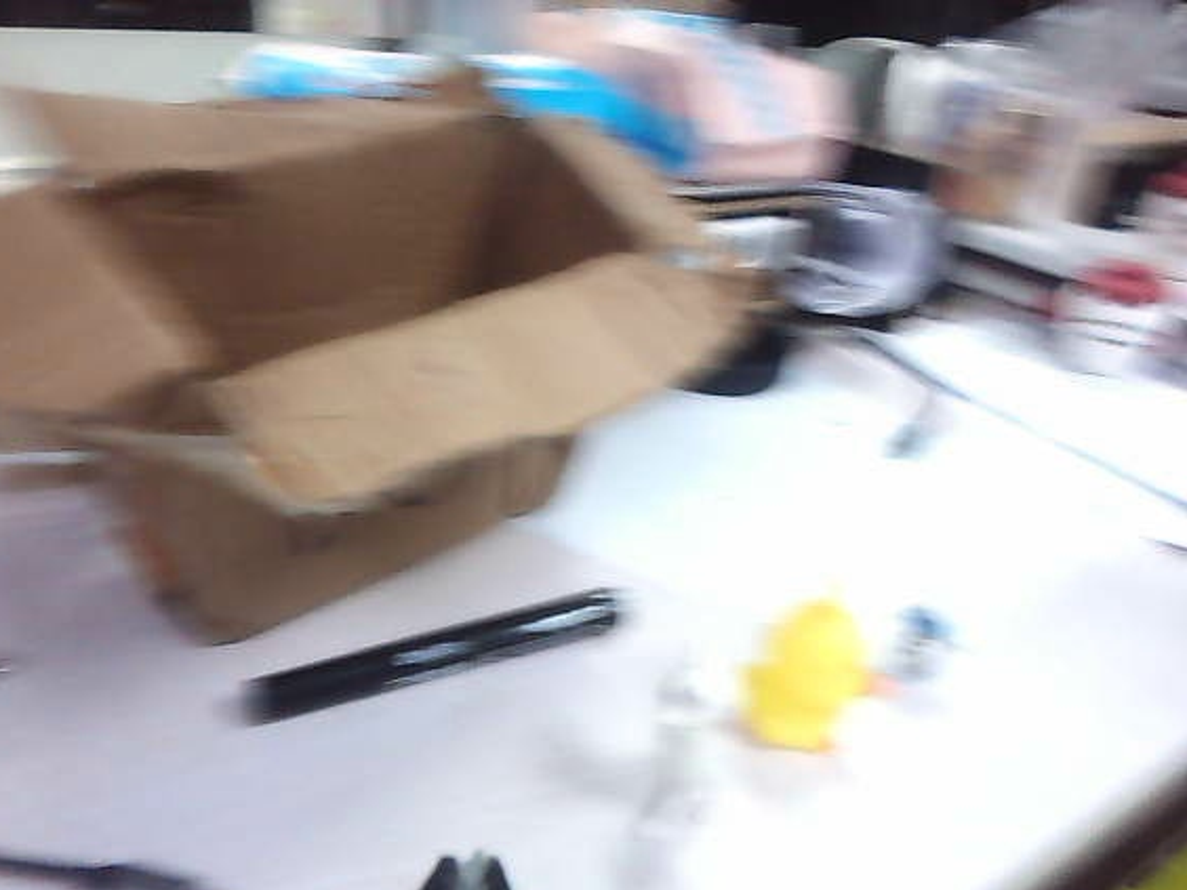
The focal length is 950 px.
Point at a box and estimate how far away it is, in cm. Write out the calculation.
Position in the image: (293, 310)
Edge pixels: (83, 97), (539, 503)
Span in pixels = sqrt((539 - 83)^2 + (503 - 97)^2) = 611 px
Actual span: about 23.6 cm
Distance = focal length * actual span / span in pixels = 950 * 23.6 / 611 = 36.7 cm
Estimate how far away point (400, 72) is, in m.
0.511
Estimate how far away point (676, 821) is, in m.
0.296
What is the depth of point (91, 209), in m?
0.314
